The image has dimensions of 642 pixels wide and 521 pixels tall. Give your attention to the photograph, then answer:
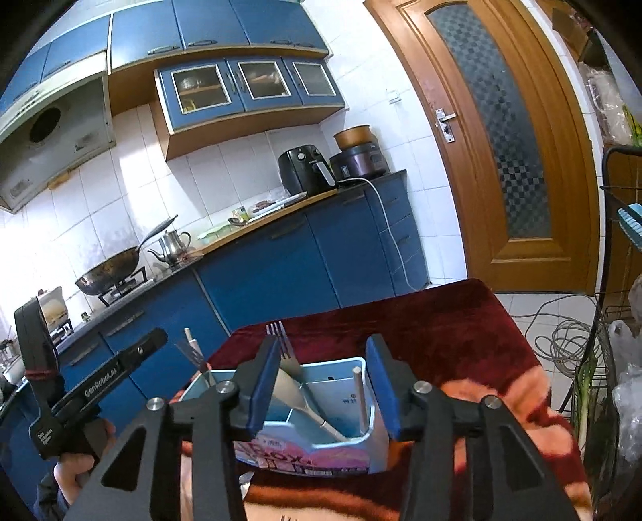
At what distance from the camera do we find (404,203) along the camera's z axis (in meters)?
1.352

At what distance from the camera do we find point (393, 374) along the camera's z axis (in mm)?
86

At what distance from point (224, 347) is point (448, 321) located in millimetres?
450

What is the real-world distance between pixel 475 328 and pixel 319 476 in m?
0.271

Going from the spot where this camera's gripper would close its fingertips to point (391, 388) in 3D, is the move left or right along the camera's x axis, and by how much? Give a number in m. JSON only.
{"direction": "right", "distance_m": 0.024}

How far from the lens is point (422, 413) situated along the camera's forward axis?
67 millimetres

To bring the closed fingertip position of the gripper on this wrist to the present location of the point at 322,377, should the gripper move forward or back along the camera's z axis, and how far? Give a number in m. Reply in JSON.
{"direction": "forward", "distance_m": 0.076}

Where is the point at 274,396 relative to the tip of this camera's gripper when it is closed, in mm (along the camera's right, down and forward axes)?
(-40, 61, 55)

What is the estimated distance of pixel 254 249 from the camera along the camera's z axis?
0.811 meters

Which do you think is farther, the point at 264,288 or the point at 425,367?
the point at 264,288

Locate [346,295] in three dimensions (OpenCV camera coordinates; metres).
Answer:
(0.111, 0.079, 1.092)

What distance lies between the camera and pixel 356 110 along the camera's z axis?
1297 millimetres

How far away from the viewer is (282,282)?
0.888m

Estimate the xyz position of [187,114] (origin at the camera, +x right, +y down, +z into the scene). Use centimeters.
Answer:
(-57.3, -70.2, 76.0)

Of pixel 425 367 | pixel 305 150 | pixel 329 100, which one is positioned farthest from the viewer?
pixel 329 100

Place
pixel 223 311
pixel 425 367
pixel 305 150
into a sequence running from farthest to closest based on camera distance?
pixel 305 150 > pixel 223 311 > pixel 425 367

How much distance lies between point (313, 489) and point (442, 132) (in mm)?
1352

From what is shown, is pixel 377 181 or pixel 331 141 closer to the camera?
pixel 377 181

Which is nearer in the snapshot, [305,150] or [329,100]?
[305,150]

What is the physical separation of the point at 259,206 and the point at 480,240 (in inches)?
44.70

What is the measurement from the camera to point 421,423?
0.063 meters

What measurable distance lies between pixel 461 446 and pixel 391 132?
151.0 centimetres

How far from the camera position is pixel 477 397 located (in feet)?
0.646

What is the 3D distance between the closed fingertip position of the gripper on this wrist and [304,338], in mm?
322

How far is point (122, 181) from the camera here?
2.788ft

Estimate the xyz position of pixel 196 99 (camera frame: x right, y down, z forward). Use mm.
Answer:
(-558, -797, 777)

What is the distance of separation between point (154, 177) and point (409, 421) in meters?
1.366
